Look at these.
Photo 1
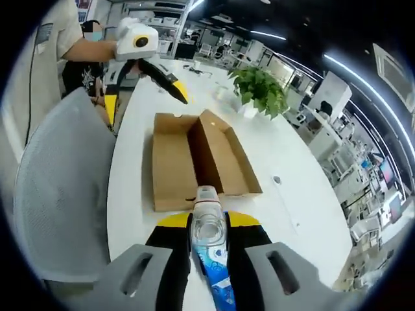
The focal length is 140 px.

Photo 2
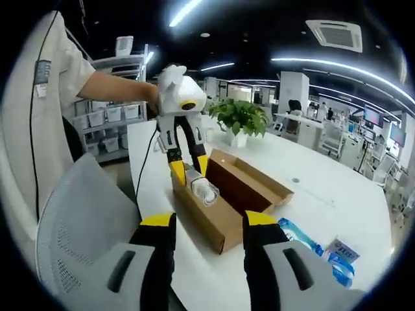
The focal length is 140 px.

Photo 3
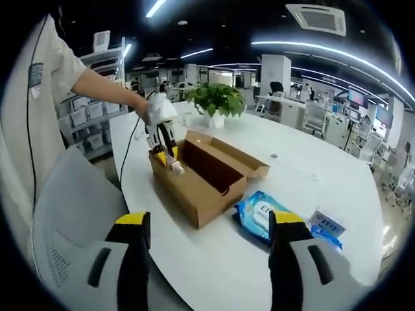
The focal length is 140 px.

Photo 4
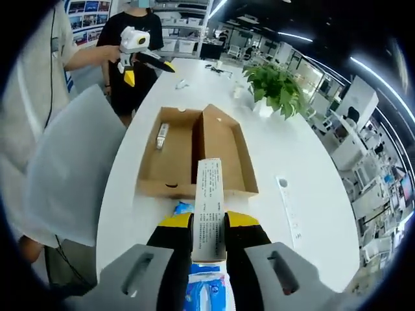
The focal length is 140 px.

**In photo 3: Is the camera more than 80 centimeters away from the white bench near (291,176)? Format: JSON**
{"estimate": false}

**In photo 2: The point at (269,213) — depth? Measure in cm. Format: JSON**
{"estimate_cm": 28.5}

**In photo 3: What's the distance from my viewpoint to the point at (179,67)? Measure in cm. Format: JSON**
{"estimate_cm": 579.7}

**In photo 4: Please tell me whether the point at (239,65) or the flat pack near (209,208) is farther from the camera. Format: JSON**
{"estimate": "point at (239,65)"}

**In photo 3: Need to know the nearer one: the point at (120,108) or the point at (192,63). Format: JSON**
{"estimate": "point at (120,108)"}

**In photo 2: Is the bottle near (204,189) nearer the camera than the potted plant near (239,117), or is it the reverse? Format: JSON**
{"estimate": "bottle"}

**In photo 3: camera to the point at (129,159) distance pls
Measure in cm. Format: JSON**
{"estimate_cm": 55.9}

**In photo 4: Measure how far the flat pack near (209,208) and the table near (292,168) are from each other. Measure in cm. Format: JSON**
{"estimate_cm": 53.9}

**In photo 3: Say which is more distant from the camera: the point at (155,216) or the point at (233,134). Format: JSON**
{"estimate": "point at (233,134)"}

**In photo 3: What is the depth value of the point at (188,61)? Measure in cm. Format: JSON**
{"estimate_cm": 564.0}

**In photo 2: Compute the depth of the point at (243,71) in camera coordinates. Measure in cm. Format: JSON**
{"estimate_cm": 550.6}

